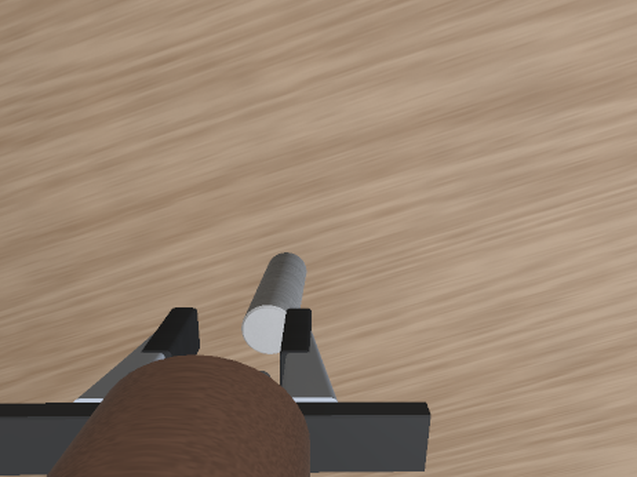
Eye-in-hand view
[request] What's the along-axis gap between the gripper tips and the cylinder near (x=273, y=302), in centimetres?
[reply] 1.9 cm.
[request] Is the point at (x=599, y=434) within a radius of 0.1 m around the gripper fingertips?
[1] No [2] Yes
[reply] 1
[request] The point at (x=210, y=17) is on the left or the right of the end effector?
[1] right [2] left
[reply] 2
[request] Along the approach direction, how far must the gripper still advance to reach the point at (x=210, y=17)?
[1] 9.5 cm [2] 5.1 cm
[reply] 1
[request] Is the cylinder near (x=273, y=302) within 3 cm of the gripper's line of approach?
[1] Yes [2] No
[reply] 1
